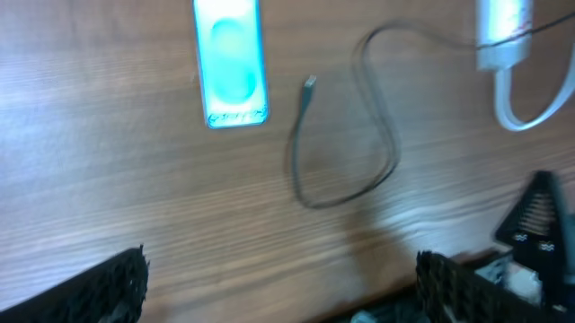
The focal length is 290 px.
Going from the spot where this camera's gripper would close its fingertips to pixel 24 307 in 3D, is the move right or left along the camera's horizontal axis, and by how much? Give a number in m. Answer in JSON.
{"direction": "left", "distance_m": 0.052}

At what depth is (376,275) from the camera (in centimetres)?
44.5

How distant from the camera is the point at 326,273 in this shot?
41.7 cm

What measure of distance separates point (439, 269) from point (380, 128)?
0.343 meters

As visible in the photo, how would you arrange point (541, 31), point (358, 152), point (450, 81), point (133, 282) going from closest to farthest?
point (133, 282), point (358, 152), point (450, 81), point (541, 31)

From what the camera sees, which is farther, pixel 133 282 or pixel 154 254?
pixel 154 254

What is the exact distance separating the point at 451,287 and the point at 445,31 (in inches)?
17.62

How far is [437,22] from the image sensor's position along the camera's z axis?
415 mm

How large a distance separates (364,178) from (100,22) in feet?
1.190

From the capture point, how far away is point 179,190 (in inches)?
13.37

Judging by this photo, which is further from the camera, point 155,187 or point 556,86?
point 556,86

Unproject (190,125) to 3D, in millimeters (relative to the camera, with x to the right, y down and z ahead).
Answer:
(-111, -43, 333)

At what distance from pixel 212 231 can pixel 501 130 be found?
48.6 cm

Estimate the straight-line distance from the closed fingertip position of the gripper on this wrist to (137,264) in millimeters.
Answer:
46

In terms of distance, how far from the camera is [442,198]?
1.518ft

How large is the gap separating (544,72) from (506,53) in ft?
0.430

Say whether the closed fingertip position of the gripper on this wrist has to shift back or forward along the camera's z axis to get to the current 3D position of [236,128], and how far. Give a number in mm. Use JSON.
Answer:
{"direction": "forward", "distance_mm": 254}

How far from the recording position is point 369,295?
44.6 centimetres

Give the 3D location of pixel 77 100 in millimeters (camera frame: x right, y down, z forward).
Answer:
(-217, -63, 297)

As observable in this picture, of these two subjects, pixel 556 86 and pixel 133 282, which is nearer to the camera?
pixel 133 282

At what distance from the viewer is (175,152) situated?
0.332 m

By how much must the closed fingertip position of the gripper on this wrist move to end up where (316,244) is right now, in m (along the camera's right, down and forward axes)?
(0.041, 0.081, 0.310)

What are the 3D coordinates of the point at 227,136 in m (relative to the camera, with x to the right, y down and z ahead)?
(-0.072, -0.030, 0.348)

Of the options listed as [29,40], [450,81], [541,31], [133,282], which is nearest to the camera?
[133,282]

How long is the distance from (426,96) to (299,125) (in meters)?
0.202

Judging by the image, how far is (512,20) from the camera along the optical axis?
0.424 meters

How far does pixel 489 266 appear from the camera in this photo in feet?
1.610
